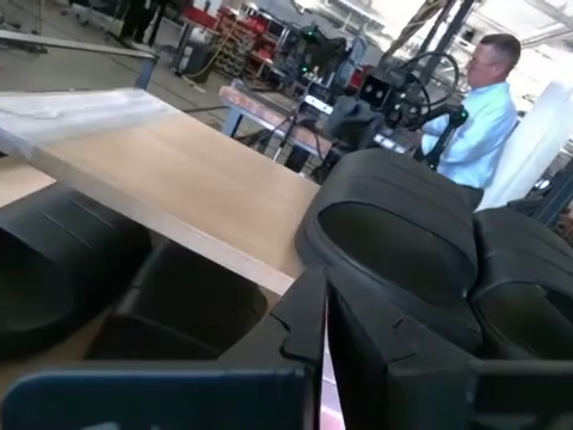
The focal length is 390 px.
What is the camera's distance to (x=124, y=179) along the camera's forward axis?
211 mm

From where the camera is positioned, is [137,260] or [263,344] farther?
[137,260]

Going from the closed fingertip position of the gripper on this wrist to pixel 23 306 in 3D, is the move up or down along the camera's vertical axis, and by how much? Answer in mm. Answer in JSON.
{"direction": "down", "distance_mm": 43}

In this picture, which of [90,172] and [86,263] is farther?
[86,263]

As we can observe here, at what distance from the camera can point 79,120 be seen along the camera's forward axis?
0.823 feet

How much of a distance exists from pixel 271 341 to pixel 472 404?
3.3 centimetres

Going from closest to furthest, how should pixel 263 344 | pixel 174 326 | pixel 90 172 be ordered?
pixel 263 344 < pixel 90 172 < pixel 174 326

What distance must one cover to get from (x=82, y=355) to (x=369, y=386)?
0.275 metres

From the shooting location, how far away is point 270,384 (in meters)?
0.034

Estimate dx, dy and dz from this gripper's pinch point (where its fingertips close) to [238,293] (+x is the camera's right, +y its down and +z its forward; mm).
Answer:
(-59, 56, 265)

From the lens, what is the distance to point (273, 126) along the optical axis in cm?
199.1

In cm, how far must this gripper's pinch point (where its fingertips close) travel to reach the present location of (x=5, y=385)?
23.6

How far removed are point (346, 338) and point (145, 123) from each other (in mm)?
272

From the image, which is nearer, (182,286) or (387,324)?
(387,324)

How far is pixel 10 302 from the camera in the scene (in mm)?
263

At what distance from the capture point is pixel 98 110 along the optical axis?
0.278 m

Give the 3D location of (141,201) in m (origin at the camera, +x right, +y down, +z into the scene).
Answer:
(-0.075, -0.007, 0.202)

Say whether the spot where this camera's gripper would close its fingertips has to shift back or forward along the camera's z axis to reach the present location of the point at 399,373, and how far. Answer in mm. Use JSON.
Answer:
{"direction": "back", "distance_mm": 54}

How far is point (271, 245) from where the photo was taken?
22.8 cm

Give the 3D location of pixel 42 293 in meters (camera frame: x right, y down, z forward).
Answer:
(-0.177, 0.057, 0.283)

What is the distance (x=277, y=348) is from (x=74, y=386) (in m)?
0.032

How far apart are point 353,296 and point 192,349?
23.8 cm

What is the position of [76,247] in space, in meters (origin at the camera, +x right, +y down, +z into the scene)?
(-0.172, 0.027, 0.320)

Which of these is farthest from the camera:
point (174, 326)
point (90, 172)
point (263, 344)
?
point (174, 326)

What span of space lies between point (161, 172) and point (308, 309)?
0.625 feet

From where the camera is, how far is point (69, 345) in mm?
279

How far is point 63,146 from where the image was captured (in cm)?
21.1
